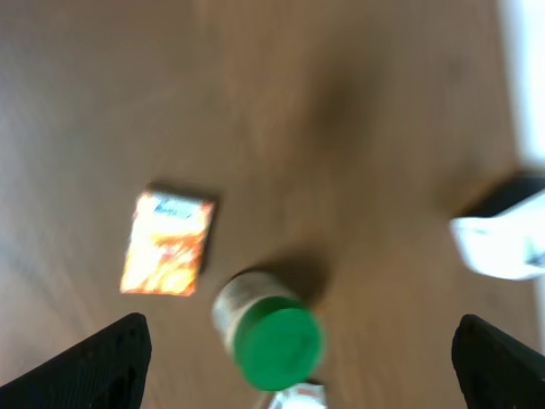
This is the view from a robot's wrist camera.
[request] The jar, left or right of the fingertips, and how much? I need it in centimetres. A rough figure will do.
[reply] Left by 2 centimeters.
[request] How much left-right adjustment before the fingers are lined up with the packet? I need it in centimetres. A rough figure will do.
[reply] Left by 10 centimeters.
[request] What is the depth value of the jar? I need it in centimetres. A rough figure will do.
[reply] Approx. 27 centimeters.
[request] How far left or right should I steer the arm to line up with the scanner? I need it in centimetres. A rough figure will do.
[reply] Right by 25 centimeters.
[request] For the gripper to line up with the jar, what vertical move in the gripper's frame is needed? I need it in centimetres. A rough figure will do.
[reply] Down by 13 centimeters.
